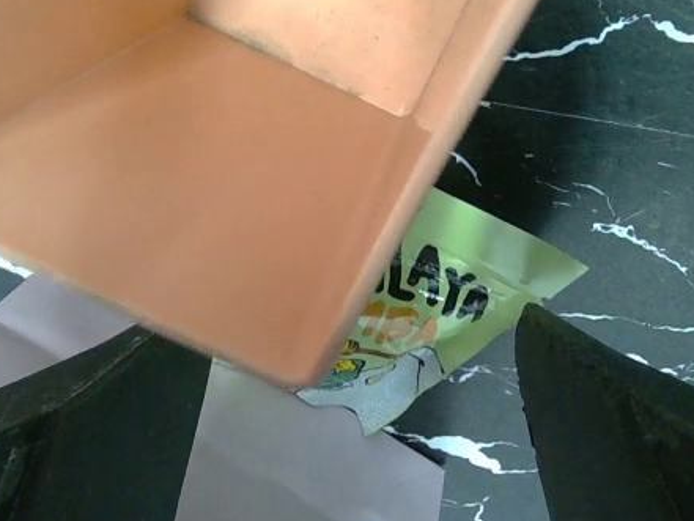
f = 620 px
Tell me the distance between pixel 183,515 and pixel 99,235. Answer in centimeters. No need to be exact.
10 centimeters
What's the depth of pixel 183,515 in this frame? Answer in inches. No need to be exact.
6 inches
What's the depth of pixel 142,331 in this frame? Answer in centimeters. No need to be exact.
12 centimeters
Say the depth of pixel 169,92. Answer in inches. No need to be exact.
5 inches
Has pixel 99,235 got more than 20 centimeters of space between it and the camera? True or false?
false
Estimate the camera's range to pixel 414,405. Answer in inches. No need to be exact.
8 inches
